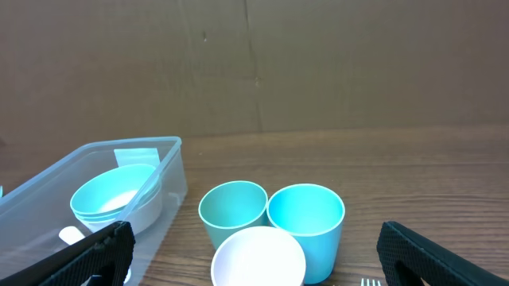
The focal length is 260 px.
<question>If this photo were cut into a left photo and a right photo, which one, left or right, would the container seen at (36, 213) mostly be missing from?</question>
<answer>Right.</answer>
<question>The container seen at (36, 213) lands on which side, right or left, if the image is flipped side-to-side?</question>
<answer>Right.</answer>
<question>Which edge of the teal cup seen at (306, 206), left or right as the camera sees it, should a person grab to hold it at the end nearest the gripper?</question>
<answer>Left.</answer>
<question>If the camera image were accidentally flipped horizontally once, which side of the gripper would the teal cup be on, left or right?</question>
<answer>Left.</answer>
